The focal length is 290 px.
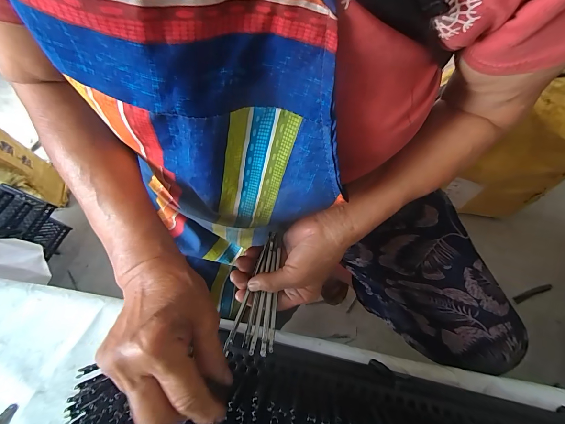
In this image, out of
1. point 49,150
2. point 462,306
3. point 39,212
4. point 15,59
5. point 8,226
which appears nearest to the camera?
point 15,59

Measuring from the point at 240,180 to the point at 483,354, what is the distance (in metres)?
0.379

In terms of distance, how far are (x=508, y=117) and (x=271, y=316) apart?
30.1 cm

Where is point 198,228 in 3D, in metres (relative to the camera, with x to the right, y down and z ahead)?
(-0.115, 0.024, 0.405)

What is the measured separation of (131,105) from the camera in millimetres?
175

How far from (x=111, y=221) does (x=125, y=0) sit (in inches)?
6.97

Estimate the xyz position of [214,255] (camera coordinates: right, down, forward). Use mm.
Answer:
(-94, 62, 408)

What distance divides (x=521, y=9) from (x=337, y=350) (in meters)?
0.374

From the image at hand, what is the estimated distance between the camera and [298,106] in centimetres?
19.4

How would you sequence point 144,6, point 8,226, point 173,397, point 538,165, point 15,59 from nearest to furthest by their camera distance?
point 144,6
point 173,397
point 15,59
point 538,165
point 8,226

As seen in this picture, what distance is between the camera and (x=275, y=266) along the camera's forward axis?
1.090 ft

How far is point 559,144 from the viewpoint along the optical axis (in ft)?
2.285

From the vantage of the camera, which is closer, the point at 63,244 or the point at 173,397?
the point at 173,397

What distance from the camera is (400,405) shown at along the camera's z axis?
0.894 feet

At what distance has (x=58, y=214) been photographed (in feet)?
3.509

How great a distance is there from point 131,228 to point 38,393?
32.6cm

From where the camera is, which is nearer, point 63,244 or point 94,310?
point 94,310

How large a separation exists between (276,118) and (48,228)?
3.545ft

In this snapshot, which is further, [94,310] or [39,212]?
[39,212]

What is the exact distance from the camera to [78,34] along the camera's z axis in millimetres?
139

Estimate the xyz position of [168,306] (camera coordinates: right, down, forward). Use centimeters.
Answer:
(-8.0, 6.7, 20.5)

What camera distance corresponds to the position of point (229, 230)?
1.214ft

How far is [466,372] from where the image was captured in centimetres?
37.0
